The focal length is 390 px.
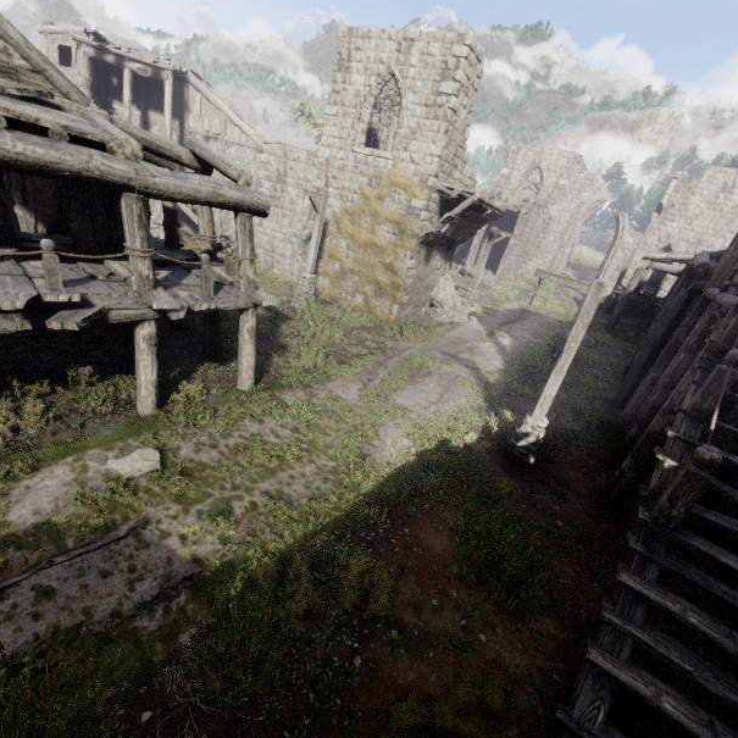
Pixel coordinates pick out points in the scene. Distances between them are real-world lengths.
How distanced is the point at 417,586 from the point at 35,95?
10.9 meters

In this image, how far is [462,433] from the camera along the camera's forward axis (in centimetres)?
1083

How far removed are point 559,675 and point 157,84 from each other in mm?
33294

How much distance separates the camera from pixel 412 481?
848 cm

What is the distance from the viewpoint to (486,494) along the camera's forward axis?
876 centimetres

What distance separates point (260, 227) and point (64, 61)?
50.9 feet

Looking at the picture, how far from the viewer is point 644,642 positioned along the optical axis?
16.1 ft

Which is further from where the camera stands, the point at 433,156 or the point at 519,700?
the point at 433,156

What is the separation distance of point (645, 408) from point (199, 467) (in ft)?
36.1

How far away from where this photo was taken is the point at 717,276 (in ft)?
35.0

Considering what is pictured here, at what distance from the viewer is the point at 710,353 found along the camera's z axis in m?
7.46

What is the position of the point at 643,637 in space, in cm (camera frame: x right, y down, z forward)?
(352, 345, 496)

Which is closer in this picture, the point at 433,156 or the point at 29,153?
the point at 29,153

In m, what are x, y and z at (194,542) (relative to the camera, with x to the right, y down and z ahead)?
(-2.65, 2.63, 5.88)

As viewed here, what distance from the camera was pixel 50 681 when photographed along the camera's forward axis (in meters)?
4.03

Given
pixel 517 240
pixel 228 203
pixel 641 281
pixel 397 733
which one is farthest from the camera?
pixel 517 240

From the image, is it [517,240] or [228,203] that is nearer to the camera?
[228,203]

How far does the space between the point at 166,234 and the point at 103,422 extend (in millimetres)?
6640

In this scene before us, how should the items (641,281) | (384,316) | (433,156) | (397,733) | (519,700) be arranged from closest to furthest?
(397,733), (519,700), (433,156), (384,316), (641,281)

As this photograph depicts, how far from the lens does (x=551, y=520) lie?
8441mm

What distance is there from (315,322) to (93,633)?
12.6 metres

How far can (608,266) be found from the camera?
33.8 meters

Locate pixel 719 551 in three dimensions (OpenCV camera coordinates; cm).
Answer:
(489, 256, 541)
